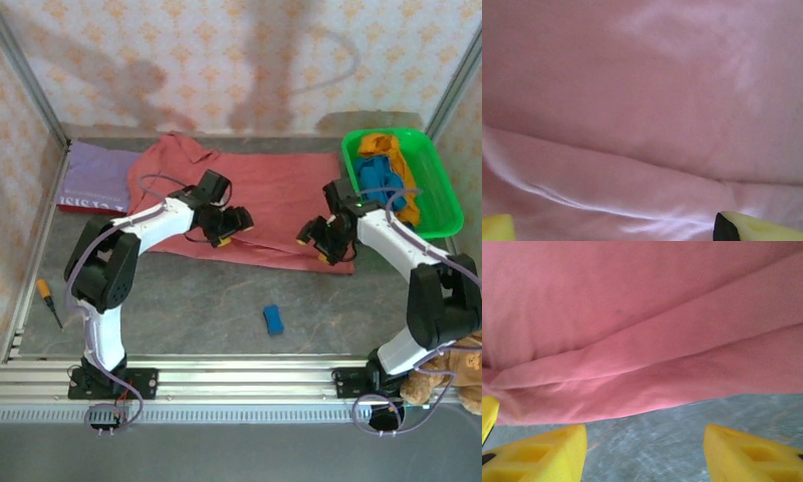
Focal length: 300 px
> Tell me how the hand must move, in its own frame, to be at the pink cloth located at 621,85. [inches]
0.1 inches right, 1.0 inches up, 2.4 inches forward
